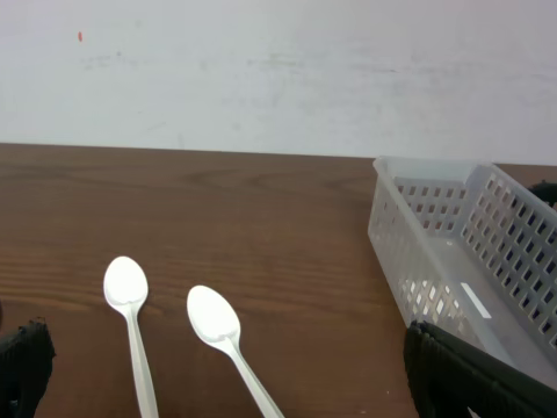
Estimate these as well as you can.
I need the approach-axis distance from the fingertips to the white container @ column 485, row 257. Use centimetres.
23.5 centimetres

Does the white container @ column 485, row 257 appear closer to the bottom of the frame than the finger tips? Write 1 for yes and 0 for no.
0

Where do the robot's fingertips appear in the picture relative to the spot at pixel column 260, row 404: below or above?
above

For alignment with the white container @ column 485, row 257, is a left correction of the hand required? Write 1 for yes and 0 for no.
0

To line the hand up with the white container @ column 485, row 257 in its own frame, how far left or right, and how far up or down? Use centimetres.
right 25.3 centimetres / down 12.8 centimetres

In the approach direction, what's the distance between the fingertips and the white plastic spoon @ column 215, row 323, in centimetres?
16.6 centimetres

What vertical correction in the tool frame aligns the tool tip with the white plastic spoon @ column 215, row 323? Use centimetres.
down 14.7 centimetres

